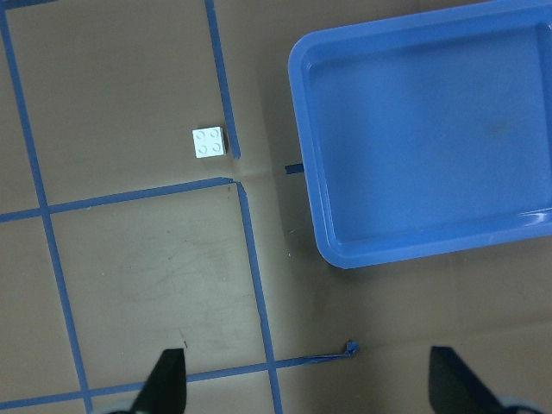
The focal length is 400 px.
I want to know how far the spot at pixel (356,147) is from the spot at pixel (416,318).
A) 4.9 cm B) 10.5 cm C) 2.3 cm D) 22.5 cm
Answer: D
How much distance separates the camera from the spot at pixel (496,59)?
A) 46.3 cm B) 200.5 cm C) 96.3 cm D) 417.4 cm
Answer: A
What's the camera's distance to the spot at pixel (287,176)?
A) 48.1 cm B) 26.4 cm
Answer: A
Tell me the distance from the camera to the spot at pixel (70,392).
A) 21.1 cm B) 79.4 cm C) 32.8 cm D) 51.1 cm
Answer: D
